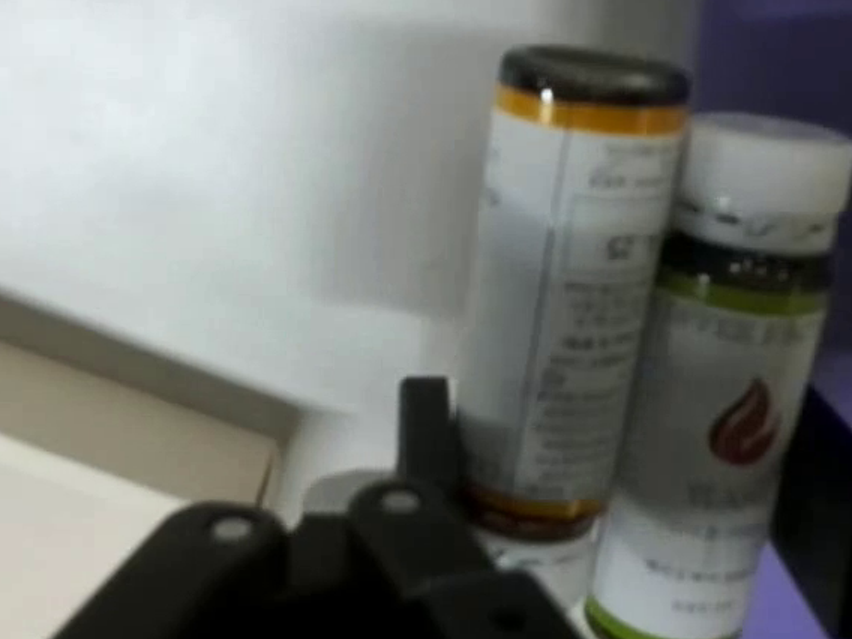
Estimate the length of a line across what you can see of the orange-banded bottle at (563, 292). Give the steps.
True size ≈ 2.3 cm
Endpoints: (469, 277), (647, 307)
Size in pixels = √((647 − 469)² + (307 − 277)²) = 181 px
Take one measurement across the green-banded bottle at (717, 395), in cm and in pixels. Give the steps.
True size ≈ 2.2 cm
Endpoints: (635, 378), (798, 413)
Size in pixels = √((798 − 635)² + (413 − 378)²) = 167 px
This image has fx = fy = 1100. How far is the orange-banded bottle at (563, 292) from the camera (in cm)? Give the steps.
Distance from the camera = focal length × true size / size in pixels = 1100 × 2.3 / 181 = 14.0 cm
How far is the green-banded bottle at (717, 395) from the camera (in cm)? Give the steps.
Distance from the camera = focal length × true size / size in pixels = 1100 × 2.2 / 167 = 14.5 cm
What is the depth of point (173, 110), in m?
0.18
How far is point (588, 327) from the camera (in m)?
0.14
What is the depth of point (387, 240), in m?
0.18
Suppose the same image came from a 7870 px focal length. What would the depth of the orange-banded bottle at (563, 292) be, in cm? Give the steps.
Distance from the camera = focal length × true size / size in pixels = 7870 × 2.3 / 181 = 100.0 cm
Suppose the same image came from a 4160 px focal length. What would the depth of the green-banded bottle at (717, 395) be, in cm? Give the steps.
Distance from the camera = focal length × true size / size in pixels = 4160 × 2.2 / 167 = 54.8 cm
